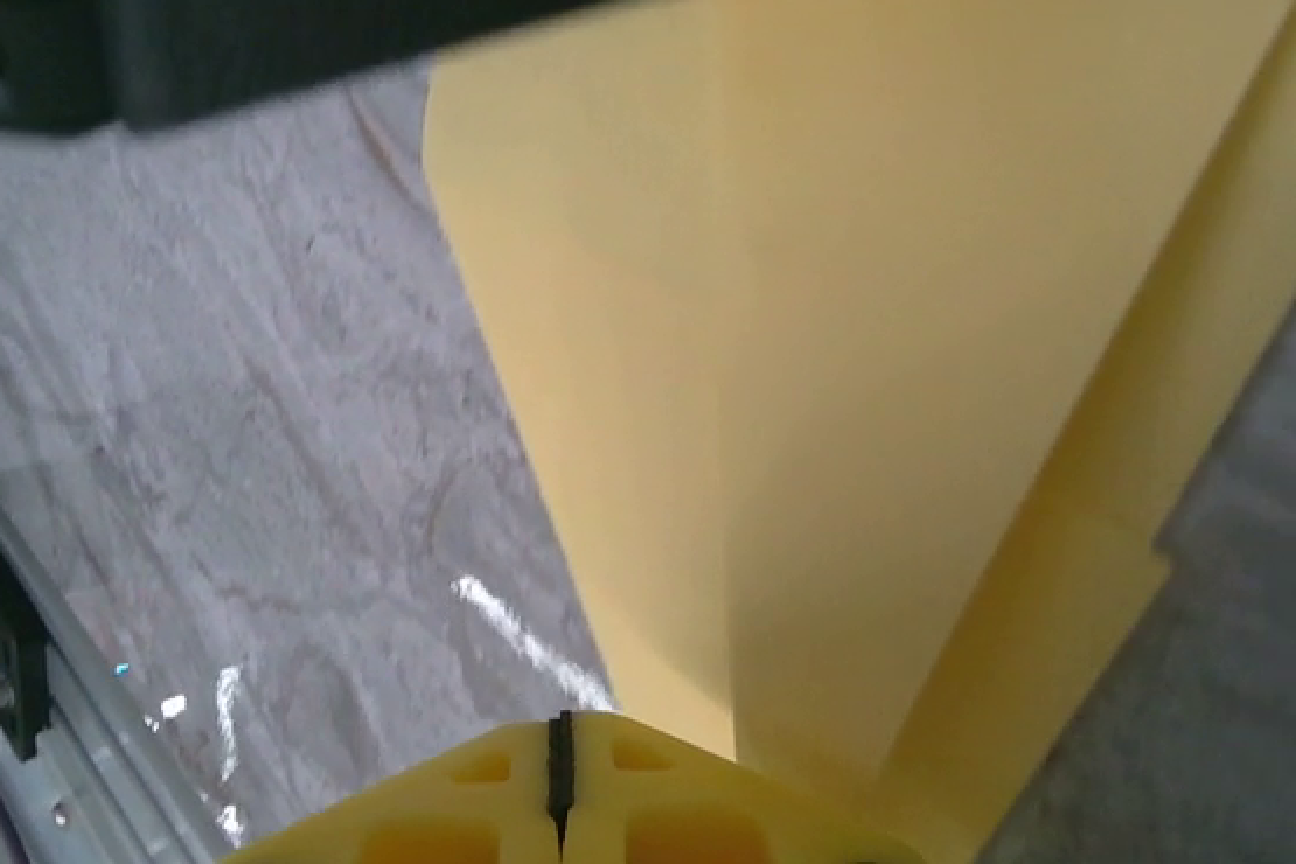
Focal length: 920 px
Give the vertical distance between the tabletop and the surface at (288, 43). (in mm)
56
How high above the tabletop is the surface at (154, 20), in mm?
60
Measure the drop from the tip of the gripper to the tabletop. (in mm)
22
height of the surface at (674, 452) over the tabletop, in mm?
0
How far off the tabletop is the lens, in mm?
81
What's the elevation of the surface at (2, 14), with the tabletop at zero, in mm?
64
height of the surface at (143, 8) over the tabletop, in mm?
61
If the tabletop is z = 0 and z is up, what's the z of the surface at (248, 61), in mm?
57
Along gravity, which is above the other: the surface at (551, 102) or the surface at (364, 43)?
surface at (364, 43)
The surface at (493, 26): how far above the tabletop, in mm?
49
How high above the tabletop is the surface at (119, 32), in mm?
61
